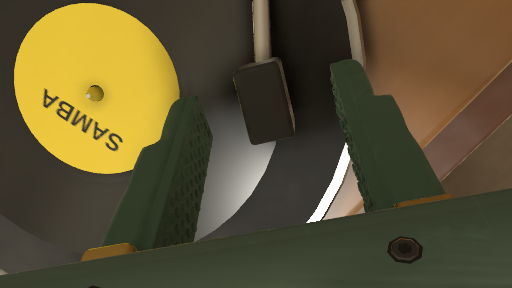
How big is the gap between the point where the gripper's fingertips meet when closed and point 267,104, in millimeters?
1

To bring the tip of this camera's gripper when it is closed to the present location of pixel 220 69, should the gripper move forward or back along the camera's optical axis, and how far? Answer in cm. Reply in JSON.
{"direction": "forward", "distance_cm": 2.9}

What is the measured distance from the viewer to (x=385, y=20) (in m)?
0.183

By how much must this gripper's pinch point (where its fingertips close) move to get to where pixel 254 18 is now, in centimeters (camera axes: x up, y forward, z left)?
(3.5, 1.0, 0.5)

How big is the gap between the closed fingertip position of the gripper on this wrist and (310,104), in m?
0.038

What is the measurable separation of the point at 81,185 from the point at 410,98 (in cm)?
16.7

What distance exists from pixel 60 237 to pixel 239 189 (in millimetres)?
100

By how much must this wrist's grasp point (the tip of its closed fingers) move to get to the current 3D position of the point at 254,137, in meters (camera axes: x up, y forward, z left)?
(-0.013, 0.004, 0.005)

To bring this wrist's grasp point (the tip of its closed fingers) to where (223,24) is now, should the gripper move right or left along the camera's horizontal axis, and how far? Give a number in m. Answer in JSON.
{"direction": "left", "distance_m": 0.019}

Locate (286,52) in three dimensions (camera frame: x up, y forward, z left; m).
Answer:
(0.040, 0.178, -0.013)

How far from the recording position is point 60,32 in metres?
0.183

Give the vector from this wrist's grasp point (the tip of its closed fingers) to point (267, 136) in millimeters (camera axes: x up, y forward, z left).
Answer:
(-13, 4, 0)

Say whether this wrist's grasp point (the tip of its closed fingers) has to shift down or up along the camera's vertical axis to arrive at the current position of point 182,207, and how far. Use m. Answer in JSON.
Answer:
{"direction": "down", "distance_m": 0.033}

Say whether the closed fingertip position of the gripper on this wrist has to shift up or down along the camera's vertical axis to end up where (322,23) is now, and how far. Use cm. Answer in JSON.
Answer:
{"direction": "up", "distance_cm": 3.6}

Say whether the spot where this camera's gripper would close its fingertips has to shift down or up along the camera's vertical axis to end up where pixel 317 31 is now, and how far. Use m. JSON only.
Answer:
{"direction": "up", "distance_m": 0.033}

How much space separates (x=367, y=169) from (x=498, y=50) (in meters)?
0.131

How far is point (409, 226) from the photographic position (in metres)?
0.061

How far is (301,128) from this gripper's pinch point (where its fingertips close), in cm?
4.0

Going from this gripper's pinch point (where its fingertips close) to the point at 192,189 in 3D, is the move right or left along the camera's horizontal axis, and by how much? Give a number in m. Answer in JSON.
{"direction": "left", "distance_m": 0.024}

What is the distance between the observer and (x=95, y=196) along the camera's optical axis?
20.4 centimetres
